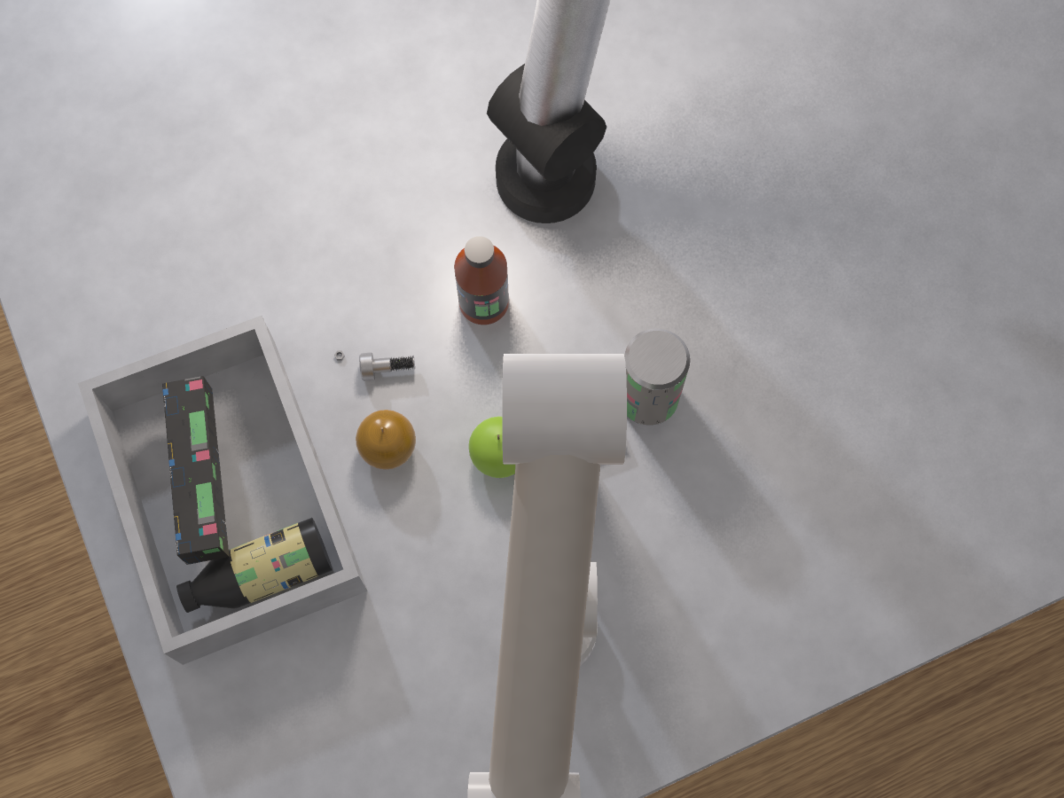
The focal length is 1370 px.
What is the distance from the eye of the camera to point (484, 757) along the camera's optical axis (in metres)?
1.36

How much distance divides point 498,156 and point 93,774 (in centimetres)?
123.1

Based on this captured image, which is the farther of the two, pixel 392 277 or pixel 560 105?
pixel 392 277

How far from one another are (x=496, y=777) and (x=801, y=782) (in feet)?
4.46

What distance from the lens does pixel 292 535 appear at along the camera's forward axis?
4.517 feet

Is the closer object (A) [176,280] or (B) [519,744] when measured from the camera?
(B) [519,744]

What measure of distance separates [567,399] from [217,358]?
0.74 meters

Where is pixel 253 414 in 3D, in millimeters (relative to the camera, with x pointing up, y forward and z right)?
(-17, 1478, -301)

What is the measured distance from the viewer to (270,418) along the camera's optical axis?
1477 mm

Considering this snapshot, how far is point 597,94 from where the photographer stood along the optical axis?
5.286 ft

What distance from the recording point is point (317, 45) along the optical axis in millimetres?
1634

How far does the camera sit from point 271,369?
141.9cm

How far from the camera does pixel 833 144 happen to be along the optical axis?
1589 mm

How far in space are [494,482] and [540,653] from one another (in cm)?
59.9

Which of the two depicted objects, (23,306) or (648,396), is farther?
(23,306)

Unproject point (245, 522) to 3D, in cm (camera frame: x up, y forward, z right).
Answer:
(-13.0, 143.9, -30.1)

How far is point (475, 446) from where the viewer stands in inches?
55.76
